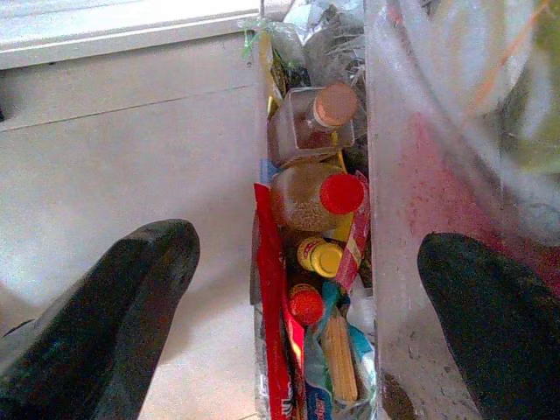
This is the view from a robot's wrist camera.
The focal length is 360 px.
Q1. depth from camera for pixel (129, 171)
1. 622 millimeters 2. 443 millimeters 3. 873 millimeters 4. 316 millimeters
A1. 1

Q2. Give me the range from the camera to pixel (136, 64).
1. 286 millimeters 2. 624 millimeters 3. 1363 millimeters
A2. 2

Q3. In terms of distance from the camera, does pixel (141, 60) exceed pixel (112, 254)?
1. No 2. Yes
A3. 2

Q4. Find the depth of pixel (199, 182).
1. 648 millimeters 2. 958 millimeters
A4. 1

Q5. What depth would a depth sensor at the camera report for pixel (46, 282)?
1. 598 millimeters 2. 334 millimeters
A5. 1

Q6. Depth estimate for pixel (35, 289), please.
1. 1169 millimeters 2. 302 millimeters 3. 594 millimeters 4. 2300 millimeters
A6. 3

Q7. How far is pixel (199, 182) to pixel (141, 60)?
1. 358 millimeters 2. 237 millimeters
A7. 2

